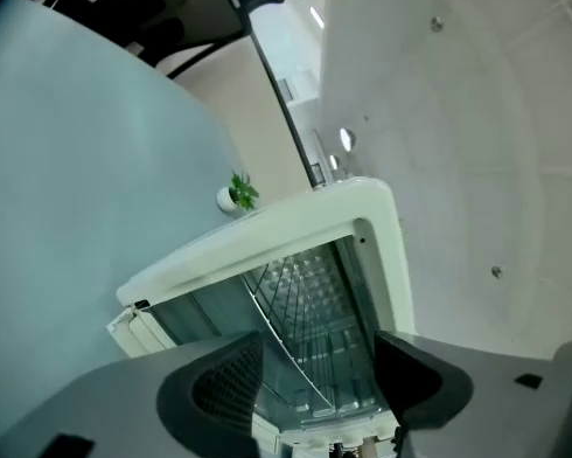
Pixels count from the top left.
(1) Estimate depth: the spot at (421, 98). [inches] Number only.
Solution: 84.5
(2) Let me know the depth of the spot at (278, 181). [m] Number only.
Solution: 0.714
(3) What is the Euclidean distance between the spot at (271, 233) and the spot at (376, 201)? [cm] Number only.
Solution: 6.1
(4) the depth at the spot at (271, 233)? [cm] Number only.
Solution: 10.1
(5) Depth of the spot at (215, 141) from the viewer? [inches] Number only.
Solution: 21.7
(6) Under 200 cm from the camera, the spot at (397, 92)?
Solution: No
